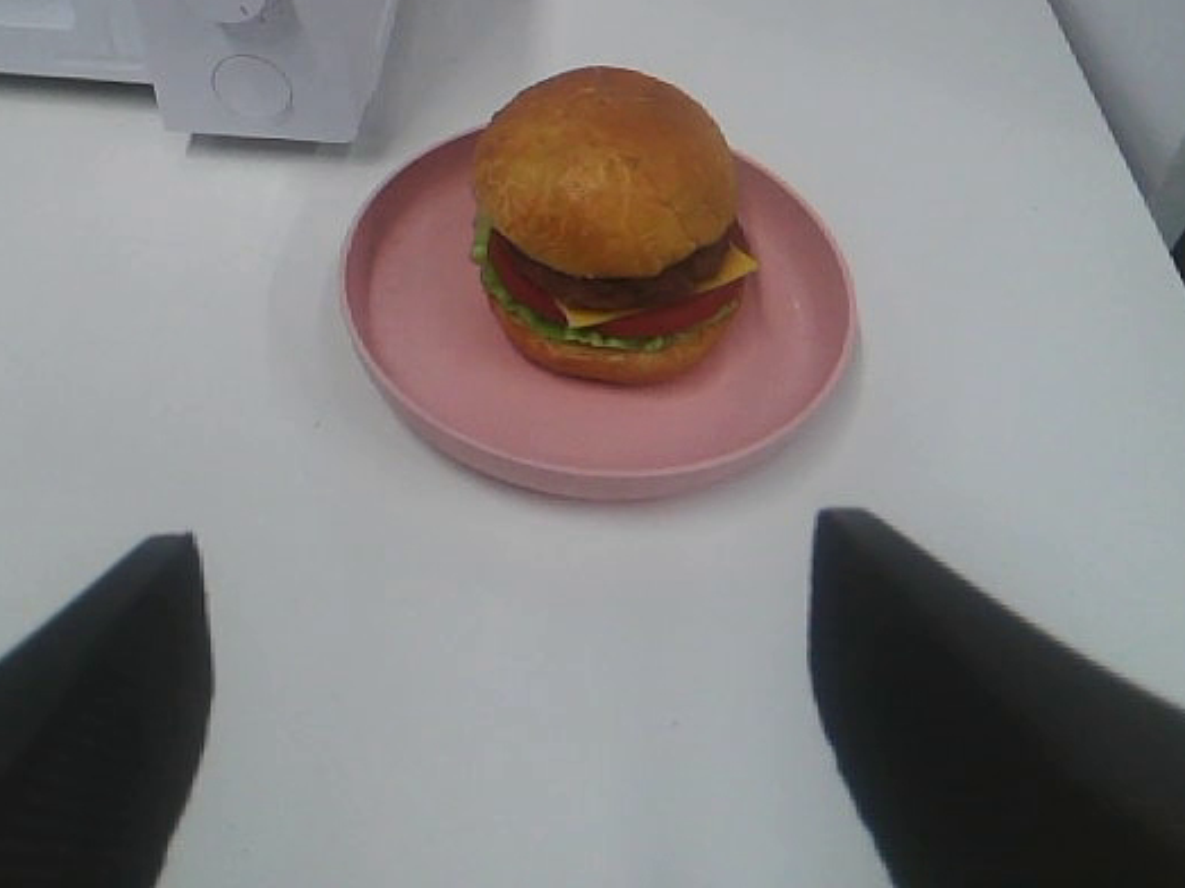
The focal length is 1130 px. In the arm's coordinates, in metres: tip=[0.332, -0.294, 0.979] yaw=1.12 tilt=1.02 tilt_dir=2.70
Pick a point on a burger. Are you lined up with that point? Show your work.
Burger: pixel (606, 220)
Going straight down, the gripper lands: below the image
Gap right in the image ≈ 0.044 m
Gap up in the image ≈ 0.220 m
Image right, in the arm's axes = (cos(yaw), sin(yaw)) = (cos(1.12), sin(1.12)) = (0.436, 0.900)
Image up, in the arm's axes = (-sin(yaw), cos(yaw)) = (-0.900, 0.436)
Move = gap right · image right + gap up · image up = 0.044 · (0.436, 0.900) + 0.220 · (-0.900, 0.436) = (-0.179, 0.136) m
Goal = tip + move = (0.332, -0.294) + (-0.179, 0.136) = (0.153, -0.158) m
Distance to move = √((-0.179)² + 0.136²) = 0.225 m
Lined up (within 0.02 m)? 0.225 ≥ 0.02, so no
